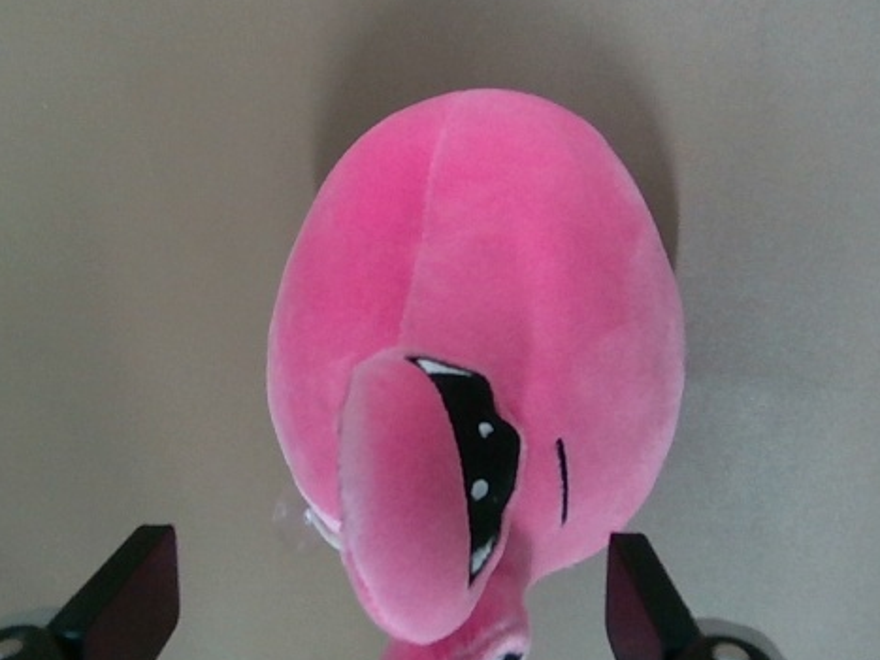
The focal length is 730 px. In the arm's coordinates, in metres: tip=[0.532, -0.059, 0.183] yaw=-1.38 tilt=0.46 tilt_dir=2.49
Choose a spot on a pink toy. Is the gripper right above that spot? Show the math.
Pink toy: at (453, 476)
Going straight down, the gripper lands at: (392, 576)
Offset right in the picture ≈ 0.012 m
Offset up in the picture ≈ 0.024 m
Picture right, in the arm's axes = (cos(yaw), sin(yaw)) = (cos(-1.38), sin(-1.38)) = (0.190, -0.982)
Picture up, in the arm's axes = (-sin(yaw), cos(yaw)) = (0.982, 0.190)
Move = offset right × picture right + offset up × picture up = 0.012 × (0.190, -0.982) + 0.024 × (0.982, 0.190) = (0.026, -0.007) m
Goal = tip + move = (0.532, -0.059) + (0.026, -0.007) = (0.558, -0.066) m
Length of the move = √(0.026² + (-0.007)²) = 0.027 m
Lined up (within 0.02 m)? 0.027 ≥ 0.02, so no
